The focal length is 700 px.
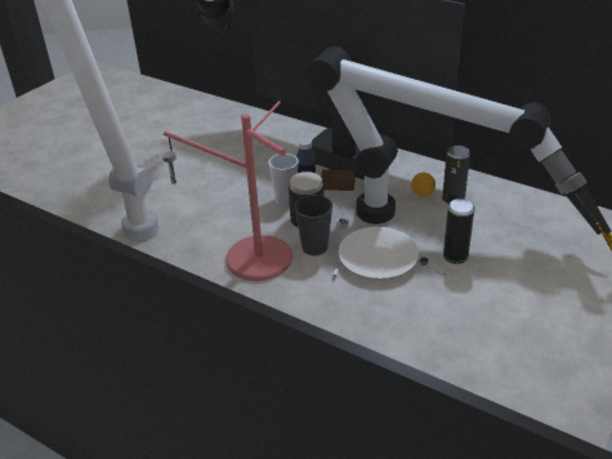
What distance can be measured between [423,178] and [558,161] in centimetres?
33.8

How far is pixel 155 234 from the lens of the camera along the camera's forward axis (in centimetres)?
155.0

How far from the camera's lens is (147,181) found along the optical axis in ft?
4.876

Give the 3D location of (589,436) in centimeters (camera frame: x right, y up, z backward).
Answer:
(45.0, -32.8, -110.4)

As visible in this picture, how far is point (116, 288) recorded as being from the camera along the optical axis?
1244 mm

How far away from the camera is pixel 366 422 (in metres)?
1.050

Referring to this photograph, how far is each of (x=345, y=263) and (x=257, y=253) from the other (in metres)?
0.185

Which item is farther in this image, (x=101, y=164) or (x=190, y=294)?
(x=101, y=164)

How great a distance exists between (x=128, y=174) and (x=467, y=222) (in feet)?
2.265

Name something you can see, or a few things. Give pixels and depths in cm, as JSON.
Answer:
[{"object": "block", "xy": [338, 179], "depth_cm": 165.5}, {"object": "plate", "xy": [378, 252], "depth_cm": 147.6}, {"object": "cup", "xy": [313, 226], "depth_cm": 142.1}]

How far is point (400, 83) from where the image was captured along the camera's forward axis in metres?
1.383

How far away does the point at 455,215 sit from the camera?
1366mm

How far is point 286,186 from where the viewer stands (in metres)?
1.578

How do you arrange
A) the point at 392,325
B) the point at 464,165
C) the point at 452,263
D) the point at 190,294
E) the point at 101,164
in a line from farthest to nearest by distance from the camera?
the point at 101,164, the point at 464,165, the point at 452,263, the point at 392,325, the point at 190,294

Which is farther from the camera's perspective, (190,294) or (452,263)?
(452,263)

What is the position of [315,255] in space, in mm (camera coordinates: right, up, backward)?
(19, -55, -1480)

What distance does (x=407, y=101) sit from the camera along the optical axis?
1.394 metres

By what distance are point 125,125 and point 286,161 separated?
0.582 meters
